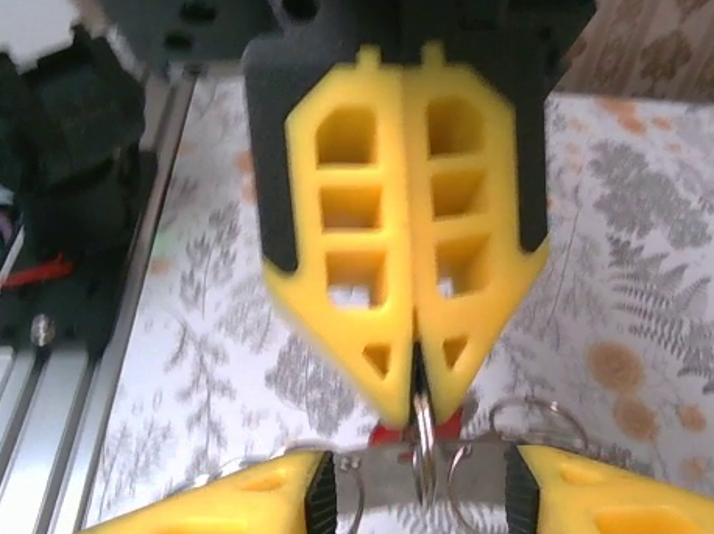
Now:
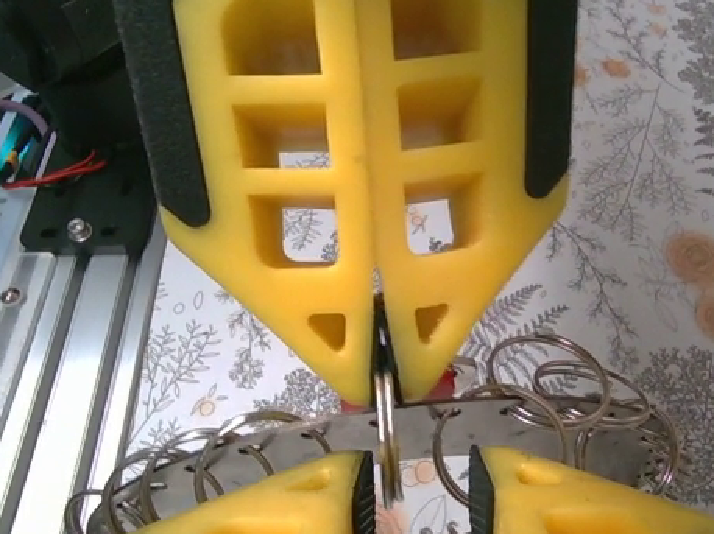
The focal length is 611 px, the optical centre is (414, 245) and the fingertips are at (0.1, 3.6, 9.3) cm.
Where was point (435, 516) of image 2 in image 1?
out of view
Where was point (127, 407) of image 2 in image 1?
[79, 507]
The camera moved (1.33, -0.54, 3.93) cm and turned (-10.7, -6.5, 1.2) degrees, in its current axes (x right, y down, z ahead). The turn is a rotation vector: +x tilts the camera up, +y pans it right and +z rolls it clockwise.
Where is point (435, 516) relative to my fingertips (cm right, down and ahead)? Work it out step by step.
In image 1: out of view, so can't triangulate
Estimated depth ~ 28.2 cm
Right of the camera = (x - centre x) * depth / focal length = (435 - 414) * 28.2 / 611 = 1.0 cm
Down from the camera = (y - centre y) * depth / focal length = (516 - 245) * 28.2 / 611 = 12.5 cm
From the fingertips = (right, down, depth) - fingertips = (1.0, 12.5, 28.2) - (0.1, 3.6, 9.3) = (0.9, 8.9, 18.9) cm
Is that point where the fingertips would close? no
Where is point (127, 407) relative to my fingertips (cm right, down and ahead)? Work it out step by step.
In image 1: (79, 507)
Lens distortion: small
Without the rotation = (79, 507) rotated by (10.7, 6.5, -1.2) degrees = (184, 376)
Disparity in x = 184 - 127 = 57 px
Pixels from centre = 184 - 414 = -230 px
Depth = (focal length * move right - pixels from centre * move ahead) / disparity = (611 * 1.33 - (-230) * 3.93) / 57 = (812.63 - (-903.9)) / 57 = 1716.53 / 57 = 30.1 cm
Right of the camera ~ -14.4 cm
Down from the camera ~ 8.1 cm
From the fingertips = (right, down, depth) - fingertips = (-14.4, 8.1, 30.1) - (0.1, 3.6, 9.3) = (-14.5, 4.5, 20.8) cm
Is that point where the fingertips would close? no
